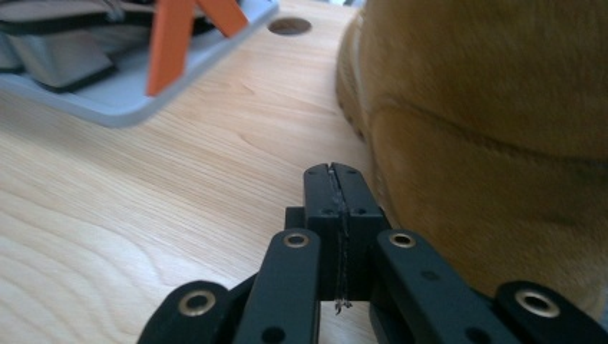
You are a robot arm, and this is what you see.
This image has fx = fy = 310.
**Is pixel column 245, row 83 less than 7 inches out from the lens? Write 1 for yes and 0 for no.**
0

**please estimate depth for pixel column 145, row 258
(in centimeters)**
about 16.2 centimeters

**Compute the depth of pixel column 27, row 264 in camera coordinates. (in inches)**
about 6.3 inches

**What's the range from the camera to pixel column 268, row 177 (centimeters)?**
about 20.0 centimeters

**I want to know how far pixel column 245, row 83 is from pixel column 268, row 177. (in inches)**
about 4.4 inches

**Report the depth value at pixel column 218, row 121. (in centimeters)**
about 23.7 centimeters

